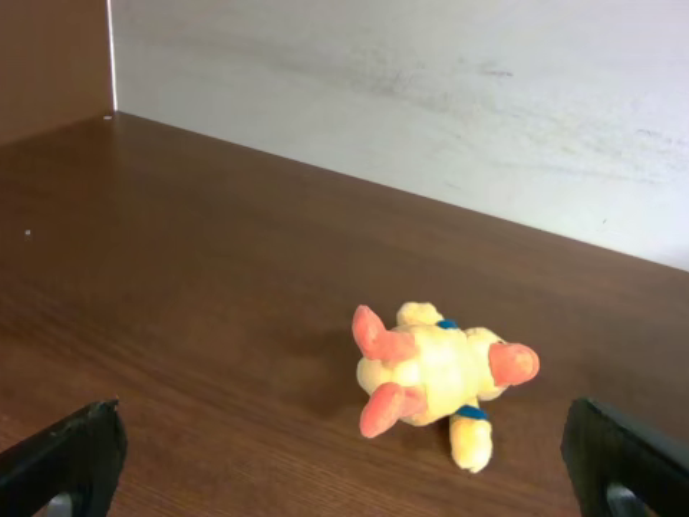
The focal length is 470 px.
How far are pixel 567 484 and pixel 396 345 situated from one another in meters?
0.140

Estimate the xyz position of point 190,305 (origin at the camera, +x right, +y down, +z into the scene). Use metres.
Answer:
(-0.123, 0.037, 0.372)

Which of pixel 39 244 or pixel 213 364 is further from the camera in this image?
pixel 39 244

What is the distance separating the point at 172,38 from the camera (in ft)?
2.115

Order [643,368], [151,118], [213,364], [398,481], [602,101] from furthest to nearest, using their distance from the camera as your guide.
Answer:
[151,118]
[602,101]
[643,368]
[213,364]
[398,481]

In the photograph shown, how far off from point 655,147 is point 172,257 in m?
0.527

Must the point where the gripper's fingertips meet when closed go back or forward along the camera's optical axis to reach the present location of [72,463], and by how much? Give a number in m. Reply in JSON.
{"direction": "back", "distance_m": 0.017}

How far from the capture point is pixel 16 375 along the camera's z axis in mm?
292

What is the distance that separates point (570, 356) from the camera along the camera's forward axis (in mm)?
393

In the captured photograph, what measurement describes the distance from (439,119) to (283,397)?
0.407m

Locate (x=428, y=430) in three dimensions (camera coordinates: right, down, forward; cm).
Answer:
(5.5, 11.3, 30.6)

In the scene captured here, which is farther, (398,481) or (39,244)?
(39,244)

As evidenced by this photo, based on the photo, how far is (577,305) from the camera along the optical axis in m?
0.462

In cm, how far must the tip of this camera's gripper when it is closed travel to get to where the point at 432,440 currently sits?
22.8

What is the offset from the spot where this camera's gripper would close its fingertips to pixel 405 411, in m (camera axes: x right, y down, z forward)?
(0.036, 0.055, 0.175)

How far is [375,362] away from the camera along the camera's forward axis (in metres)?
0.282

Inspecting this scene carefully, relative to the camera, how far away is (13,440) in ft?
0.844

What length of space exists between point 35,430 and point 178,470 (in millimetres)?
87

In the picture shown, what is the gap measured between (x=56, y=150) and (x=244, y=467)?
0.496m

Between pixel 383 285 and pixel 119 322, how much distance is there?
0.225 metres

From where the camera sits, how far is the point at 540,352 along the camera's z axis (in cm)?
39.2

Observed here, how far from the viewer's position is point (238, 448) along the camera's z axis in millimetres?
274

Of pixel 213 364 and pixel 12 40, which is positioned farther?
pixel 12 40

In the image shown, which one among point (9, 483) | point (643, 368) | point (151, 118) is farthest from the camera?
point (151, 118)

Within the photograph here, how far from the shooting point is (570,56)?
50.4 centimetres

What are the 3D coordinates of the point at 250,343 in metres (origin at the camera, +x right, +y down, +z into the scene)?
(-0.070, 0.064, 0.347)

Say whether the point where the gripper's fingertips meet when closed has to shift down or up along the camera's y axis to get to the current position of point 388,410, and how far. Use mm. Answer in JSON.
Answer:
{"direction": "down", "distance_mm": 50}
